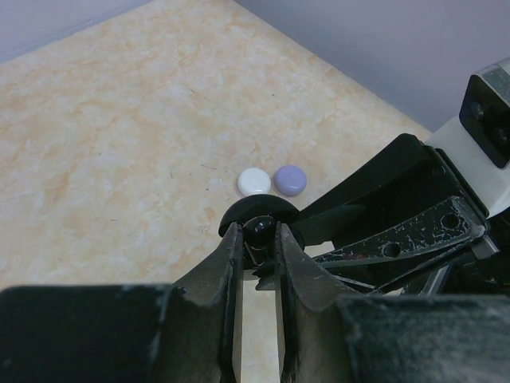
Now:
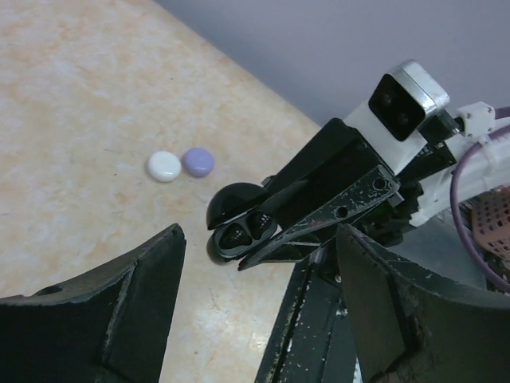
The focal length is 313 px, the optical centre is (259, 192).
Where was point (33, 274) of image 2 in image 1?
[126, 276]
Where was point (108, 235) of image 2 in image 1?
[193, 248]
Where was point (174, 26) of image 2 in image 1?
[282, 43]
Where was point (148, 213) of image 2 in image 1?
hidden
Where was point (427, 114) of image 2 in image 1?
moved
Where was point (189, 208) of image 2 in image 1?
hidden
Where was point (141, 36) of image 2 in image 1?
[249, 56]
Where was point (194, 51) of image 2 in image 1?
[300, 66]
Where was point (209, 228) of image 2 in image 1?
moved
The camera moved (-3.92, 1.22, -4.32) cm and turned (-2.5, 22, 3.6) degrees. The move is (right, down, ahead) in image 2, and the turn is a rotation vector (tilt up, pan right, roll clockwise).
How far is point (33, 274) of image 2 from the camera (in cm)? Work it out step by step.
Same point in image 1: (126, 276)
Lens distortion: small
Without the rotation = (126, 276) rotated by (2.5, -22, -3.6) degrees = (-43, 299)
Disparity in x = -43 - 33 = -76 px
Pixels from centre = -43 - 259 = -302 px
Depth = (focal length × move right - pixels from centre × move ahead) / disparity = (313 × (-3.92) - (-302) × (-4.32)) / (-76) = (-1226.96 - 1304.64) / (-76) = -2531.6 / (-76) = 33.3 cm
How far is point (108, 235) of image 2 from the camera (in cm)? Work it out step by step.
Same point in image 1: (193, 248)
Lens distortion: small
Without the rotation = (193, 248) rotated by (2.5, -22, -3.6) degrees = (54, 251)
Disparity in x = 54 - 108 = -54 px
Pixels from centre = 54 - 259 = -205 px
Depth = (focal length × move right - pixels from centre × move ahead) / disparity = (313 × (-3.92) - (-205) × (-4.32)) / (-54) = (-1226.96 - 885.6) / (-54) = -2112.56 / (-54) = 39.1 cm
